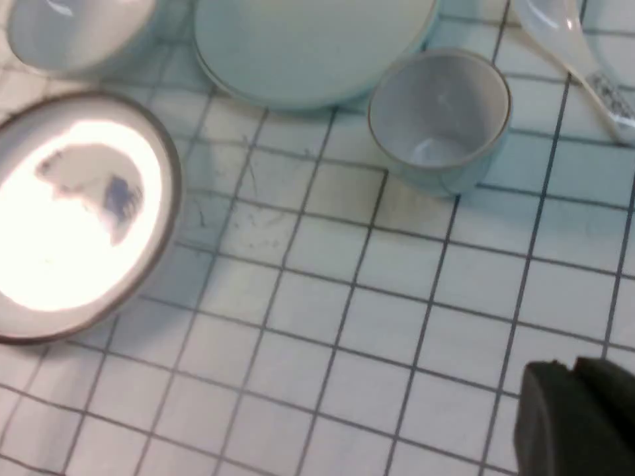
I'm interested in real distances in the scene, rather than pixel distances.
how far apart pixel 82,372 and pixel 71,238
92 mm
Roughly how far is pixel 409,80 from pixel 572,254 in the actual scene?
135 mm
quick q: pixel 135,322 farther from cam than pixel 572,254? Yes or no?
Yes
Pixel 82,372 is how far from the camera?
391 mm
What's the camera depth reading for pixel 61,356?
398 mm
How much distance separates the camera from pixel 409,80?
328 mm
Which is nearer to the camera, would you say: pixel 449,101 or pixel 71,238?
Pixel 449,101
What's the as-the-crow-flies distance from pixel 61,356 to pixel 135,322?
54 mm
